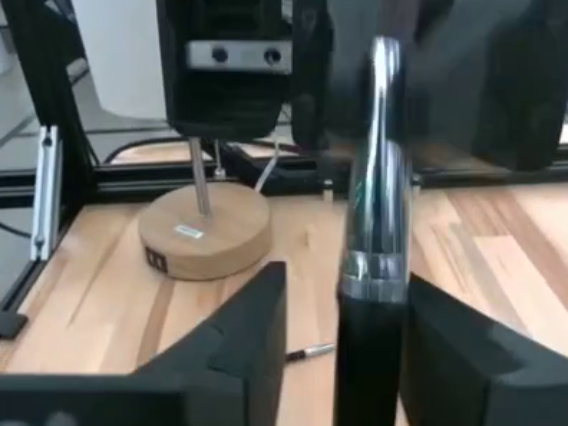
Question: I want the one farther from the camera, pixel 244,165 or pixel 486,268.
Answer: pixel 244,165

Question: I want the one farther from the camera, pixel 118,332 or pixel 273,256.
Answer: pixel 273,256

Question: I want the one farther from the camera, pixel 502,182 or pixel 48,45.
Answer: pixel 502,182

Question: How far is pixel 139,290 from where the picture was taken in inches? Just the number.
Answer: 17.7

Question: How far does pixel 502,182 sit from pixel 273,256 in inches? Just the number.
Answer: 12.6

